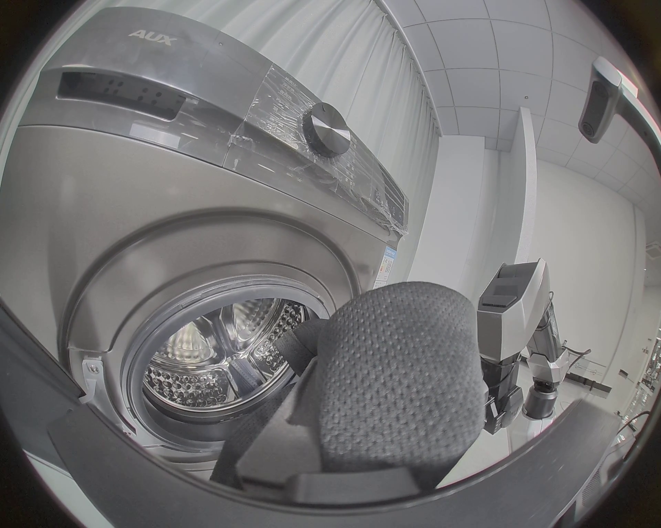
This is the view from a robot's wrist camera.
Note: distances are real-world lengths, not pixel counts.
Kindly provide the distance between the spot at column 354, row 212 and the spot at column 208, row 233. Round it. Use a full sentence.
The vector from the spot at column 354, row 212 to the spot at column 208, row 233 has a length of 7 in.
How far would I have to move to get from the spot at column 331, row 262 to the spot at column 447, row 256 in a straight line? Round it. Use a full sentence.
A string stretched from the spot at column 331, row 262 to the spot at column 447, row 256 would measure 99 in.
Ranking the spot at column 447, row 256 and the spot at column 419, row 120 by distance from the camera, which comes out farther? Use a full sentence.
Comparing how far the spot at column 447, row 256 and the spot at column 419, row 120 are from the camera, the farther is the spot at column 447, row 256.
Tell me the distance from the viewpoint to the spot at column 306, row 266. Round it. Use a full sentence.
The spot at column 306, row 266 lies at roughly 9 in from the camera.
